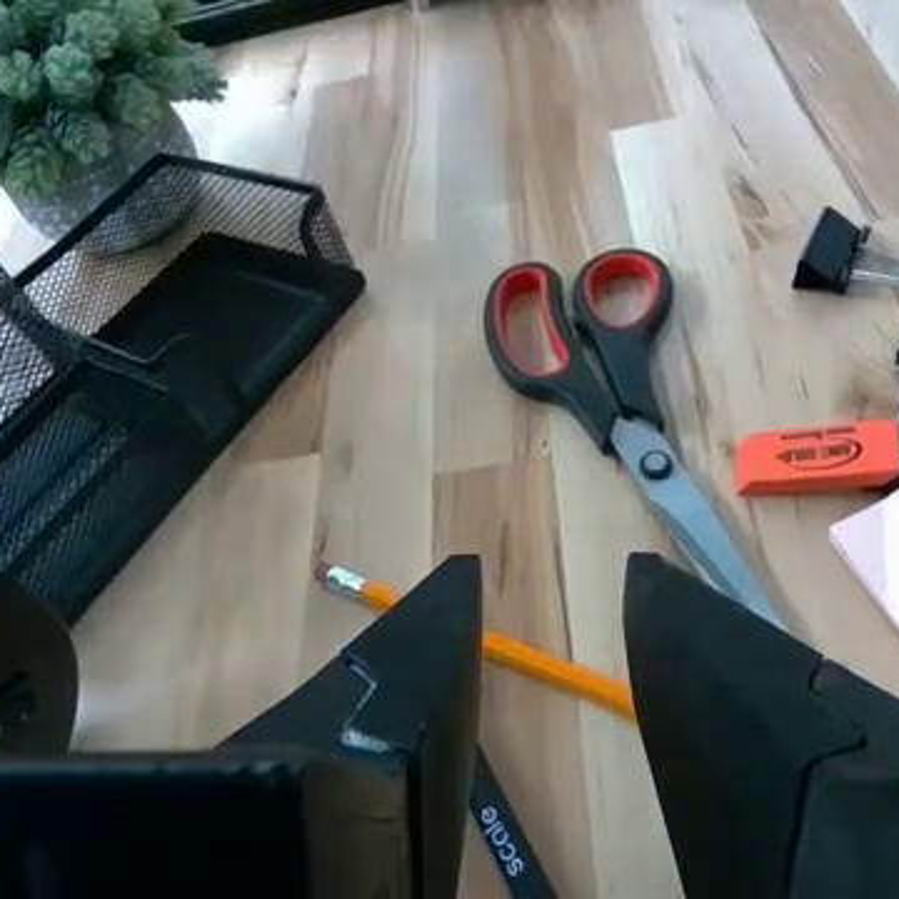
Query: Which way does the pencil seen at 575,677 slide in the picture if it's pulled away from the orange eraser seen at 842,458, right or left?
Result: Left
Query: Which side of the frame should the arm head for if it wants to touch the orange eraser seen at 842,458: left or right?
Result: Right
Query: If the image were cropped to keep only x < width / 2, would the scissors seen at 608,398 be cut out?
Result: Yes
